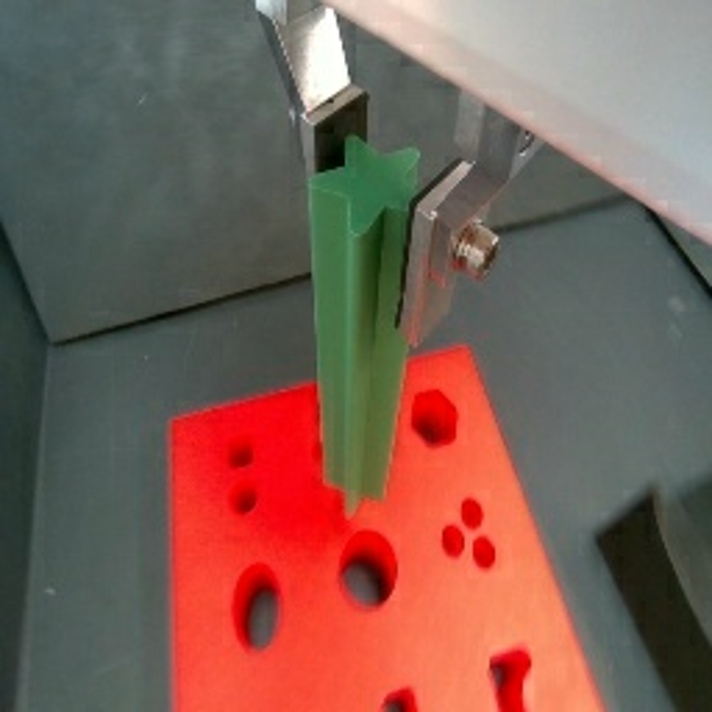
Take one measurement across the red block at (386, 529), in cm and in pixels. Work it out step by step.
Physical size ≈ 23.2 cm
Edges: (173, 529), (535, 529)
Size in the image = 535 - 173 = 362 px
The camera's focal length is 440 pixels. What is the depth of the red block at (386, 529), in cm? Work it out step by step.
Distance from the camera = focal length × physical size / size in the image = 440 × 23.2 / 362 = 28.2 cm
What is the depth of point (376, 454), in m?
0.191
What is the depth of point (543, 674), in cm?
24.6
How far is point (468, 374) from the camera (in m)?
0.333
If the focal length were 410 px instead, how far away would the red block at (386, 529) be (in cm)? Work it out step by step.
Distance from the camera = focal length × physical size / size in the image = 410 × 23.2 / 362 = 26.3 cm
